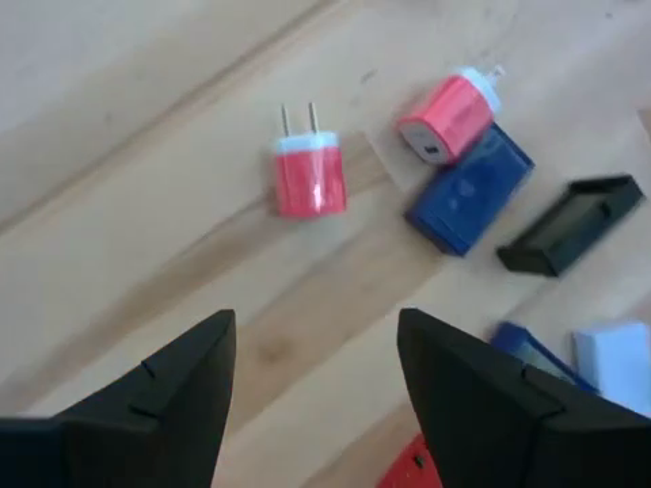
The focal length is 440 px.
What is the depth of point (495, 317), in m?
0.234
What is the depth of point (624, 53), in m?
0.238
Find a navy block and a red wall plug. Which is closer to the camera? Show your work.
Navy block: pixel (469, 189), depth: about 20.7 cm
Red wall plug: pixel (309, 172), depth: about 18.3 cm
Compare the depths: 18.3 < 20.7
Closer to the camera: red wall plug
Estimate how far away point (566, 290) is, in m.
0.238
